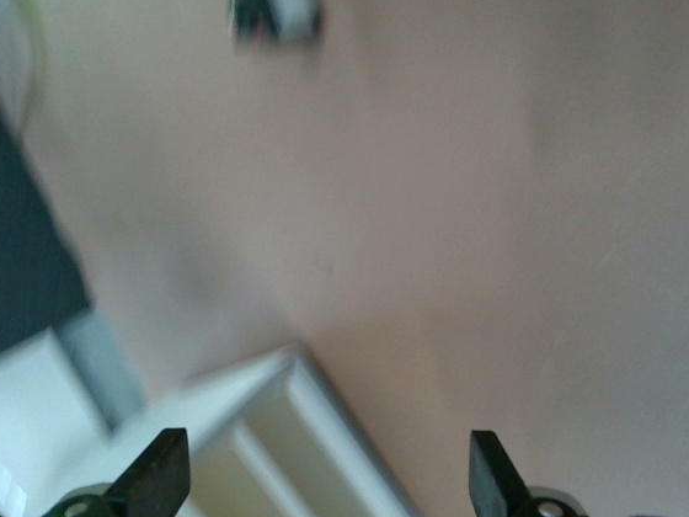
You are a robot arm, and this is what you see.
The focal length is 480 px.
Q: Which one's nearer, the surface at <357, 72> or the point @ <270, 467>? Reply in plain English.
A: That would be the surface at <357, 72>.
Q: What depth would a depth sensor at the camera report for the surface at <532, 430>, in cm? Reply in plain English.
A: Estimated at 31.4 cm.
Q: At what distance from the camera does the surface at <357, 350> appear, in cm? Reply in plain English.
A: It's 39.4 cm away.
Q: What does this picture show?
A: A blurry view of a plain pinkish-beige surface with a white-framed object at the bottom, a dark object at the left, a small dark and pale object at the top, and two black gripper fingers at the lower edge.
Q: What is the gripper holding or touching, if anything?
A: Nothing that can be seen
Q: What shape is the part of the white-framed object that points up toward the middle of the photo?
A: It is an angular corner where straight edges meet.
